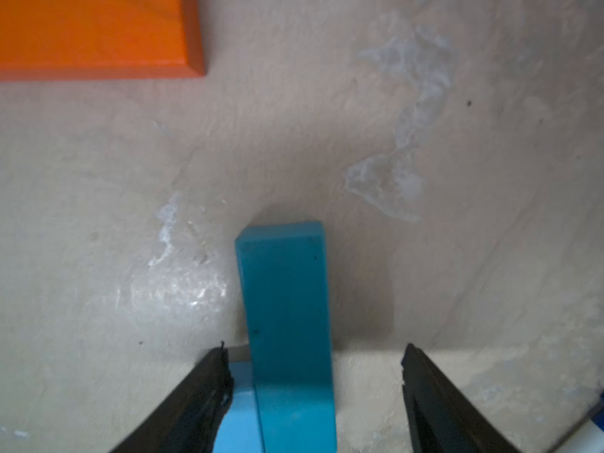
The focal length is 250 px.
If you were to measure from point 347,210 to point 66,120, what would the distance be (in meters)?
0.10

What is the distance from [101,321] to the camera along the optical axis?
0.11 m

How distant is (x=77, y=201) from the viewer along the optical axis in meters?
0.10

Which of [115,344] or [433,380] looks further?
[115,344]

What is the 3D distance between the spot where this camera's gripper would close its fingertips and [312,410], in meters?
0.01

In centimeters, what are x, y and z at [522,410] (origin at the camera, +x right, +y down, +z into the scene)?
(10.8, 8.4, 11.9)

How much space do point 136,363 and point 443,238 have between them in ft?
0.45

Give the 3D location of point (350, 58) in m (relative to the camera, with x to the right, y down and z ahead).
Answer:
(0.016, -0.052, 0.083)

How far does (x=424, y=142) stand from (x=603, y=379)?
0.468ft

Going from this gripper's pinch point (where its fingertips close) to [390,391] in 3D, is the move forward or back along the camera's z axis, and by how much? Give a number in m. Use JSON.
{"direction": "forward", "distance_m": 0.021}

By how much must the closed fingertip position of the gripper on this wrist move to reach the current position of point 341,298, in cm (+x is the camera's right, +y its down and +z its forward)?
(1.0, -2.2, 0.9)

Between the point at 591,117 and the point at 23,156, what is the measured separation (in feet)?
0.66

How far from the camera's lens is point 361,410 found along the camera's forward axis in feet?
0.39

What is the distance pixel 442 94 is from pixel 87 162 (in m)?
0.12

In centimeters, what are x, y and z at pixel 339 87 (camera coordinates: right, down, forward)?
(1.3, -4.4, 8.5)

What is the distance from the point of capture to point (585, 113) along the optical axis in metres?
0.09

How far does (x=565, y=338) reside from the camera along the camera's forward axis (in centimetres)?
10.9

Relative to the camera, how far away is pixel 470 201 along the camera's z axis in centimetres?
9.4

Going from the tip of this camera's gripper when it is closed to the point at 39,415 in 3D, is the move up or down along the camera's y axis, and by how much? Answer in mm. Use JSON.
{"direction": "down", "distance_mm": 27}

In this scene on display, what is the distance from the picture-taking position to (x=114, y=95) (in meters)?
0.09

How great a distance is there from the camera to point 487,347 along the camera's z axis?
0.11 m

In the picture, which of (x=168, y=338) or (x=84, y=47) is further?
(x=168, y=338)

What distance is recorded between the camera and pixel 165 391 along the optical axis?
0.12 metres

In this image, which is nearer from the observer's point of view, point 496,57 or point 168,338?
point 496,57

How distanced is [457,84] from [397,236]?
5.4cm
